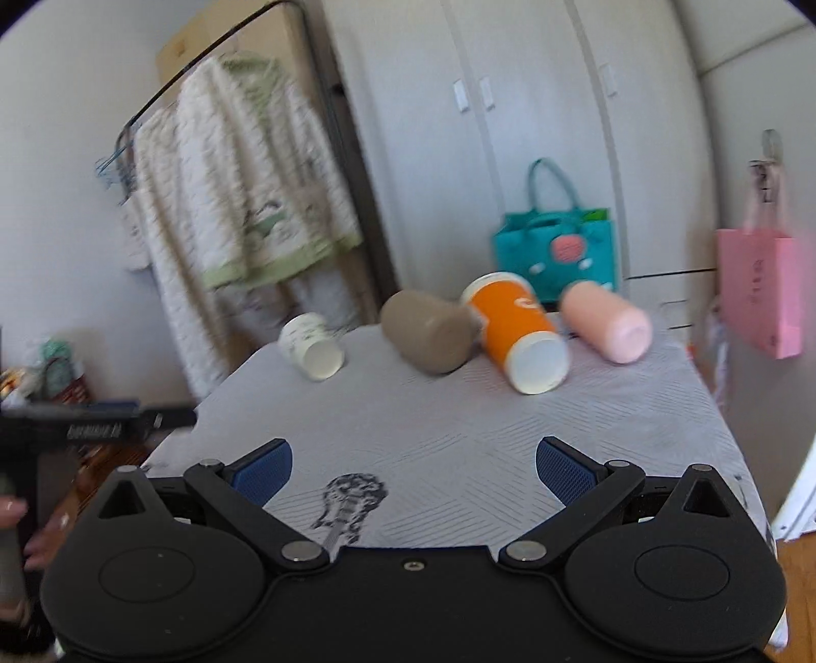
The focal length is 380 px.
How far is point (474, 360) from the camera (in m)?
0.41
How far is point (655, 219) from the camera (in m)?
0.88
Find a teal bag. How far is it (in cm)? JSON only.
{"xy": [556, 249], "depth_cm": 79.9}
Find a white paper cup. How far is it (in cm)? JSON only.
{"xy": [307, 343], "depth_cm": 43.7}
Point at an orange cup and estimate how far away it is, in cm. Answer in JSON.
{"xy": [519, 337], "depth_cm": 31.6}
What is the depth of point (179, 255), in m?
0.90
